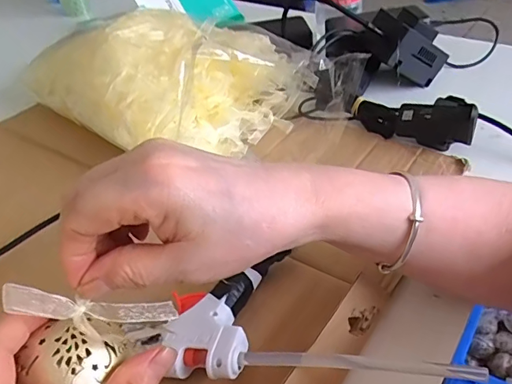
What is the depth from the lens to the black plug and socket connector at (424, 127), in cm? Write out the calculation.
Edge pixels: (353, 117), (478, 115)
Physical span parallel to the image plane ≈ 12.4 cm
Span in the image = √((478 − 353)² + (117 − 115)²) = 125 px
Focal length ≈ 450 px
Depth = focal length × physical span ÷ span in the image = 450 × 12.4 ÷ 125 = 44.6 cm
